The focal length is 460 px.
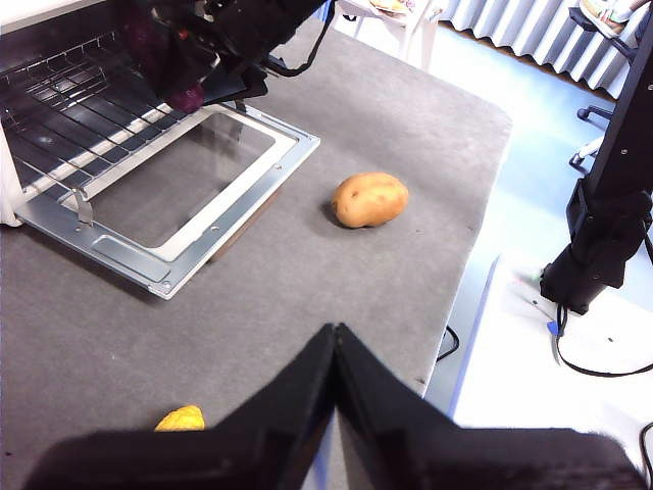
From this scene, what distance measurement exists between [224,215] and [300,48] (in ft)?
1.587

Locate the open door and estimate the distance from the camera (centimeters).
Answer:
(167, 204), 50.6 centimeters

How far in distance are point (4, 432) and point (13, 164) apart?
0.232m

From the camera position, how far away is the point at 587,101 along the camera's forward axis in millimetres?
2895

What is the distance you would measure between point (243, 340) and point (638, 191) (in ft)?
1.279

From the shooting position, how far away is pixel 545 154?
233.6 centimetres

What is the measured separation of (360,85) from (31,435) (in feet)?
2.172

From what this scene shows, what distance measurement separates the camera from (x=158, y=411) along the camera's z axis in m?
0.365

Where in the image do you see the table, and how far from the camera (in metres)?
[305, 266], 0.496 metres

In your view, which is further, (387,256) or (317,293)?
(387,256)

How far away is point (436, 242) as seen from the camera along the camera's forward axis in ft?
1.879

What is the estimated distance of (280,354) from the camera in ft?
1.387

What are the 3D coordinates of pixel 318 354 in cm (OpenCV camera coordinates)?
(-0.4, 2.5, 10.8)

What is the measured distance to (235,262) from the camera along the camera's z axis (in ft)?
1.568

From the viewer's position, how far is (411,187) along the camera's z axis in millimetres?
636

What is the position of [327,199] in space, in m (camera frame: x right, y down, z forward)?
(-0.009, -0.057, 0.576)

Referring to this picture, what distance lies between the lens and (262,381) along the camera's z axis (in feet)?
1.319

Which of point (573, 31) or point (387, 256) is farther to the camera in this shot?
point (573, 31)

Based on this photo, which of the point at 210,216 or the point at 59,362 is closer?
the point at 59,362
